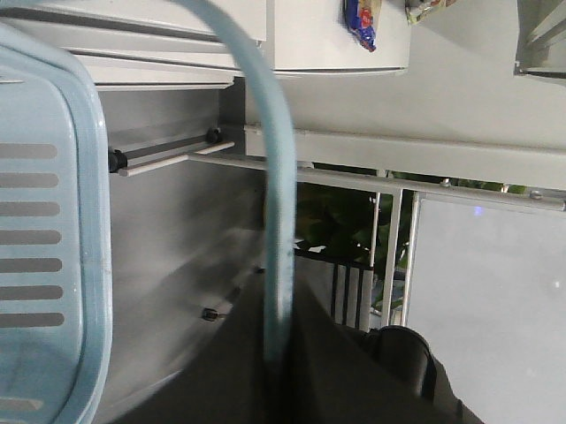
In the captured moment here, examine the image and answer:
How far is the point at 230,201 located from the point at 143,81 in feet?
2.711

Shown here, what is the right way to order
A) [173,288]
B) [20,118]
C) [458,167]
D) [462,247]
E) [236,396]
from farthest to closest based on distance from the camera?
[173,288]
[458,167]
[462,247]
[20,118]
[236,396]

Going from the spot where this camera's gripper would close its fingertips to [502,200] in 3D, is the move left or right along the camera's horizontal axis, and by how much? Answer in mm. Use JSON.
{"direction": "right", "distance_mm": 547}

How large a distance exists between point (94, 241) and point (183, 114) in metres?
1.202

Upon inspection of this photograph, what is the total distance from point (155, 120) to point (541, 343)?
1.214 meters

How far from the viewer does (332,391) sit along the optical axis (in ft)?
0.216

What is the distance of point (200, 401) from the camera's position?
6.1cm

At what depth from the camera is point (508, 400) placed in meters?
1.164

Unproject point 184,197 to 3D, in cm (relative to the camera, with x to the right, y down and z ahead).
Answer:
(-30.8, 2.0, 150.9)

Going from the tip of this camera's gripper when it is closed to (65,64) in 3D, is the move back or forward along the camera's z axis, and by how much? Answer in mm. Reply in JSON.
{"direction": "forward", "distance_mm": 97}

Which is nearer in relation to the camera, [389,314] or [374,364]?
[374,364]

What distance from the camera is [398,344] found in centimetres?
42.7

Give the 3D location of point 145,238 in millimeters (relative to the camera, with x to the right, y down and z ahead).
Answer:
(-398, 149, 1359)

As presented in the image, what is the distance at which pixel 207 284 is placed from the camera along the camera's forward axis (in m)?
1.715

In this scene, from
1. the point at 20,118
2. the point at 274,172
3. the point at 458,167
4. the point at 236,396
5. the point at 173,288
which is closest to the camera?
the point at 236,396

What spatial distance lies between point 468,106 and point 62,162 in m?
1.277

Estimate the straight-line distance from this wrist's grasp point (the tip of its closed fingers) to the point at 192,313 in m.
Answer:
1.619

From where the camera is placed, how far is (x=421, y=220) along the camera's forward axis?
1.164m

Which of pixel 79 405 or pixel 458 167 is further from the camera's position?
pixel 458 167

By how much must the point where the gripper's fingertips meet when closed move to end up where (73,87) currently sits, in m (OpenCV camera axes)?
(-0.106, -0.085, 0.112)

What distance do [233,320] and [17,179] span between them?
243 millimetres

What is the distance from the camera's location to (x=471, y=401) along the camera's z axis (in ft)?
3.971

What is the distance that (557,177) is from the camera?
4.076 ft

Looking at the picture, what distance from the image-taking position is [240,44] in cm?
8.6

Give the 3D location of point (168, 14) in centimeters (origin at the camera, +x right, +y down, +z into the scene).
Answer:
(-7.8, -13.2, 32.6)

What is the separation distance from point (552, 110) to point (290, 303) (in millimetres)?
1387
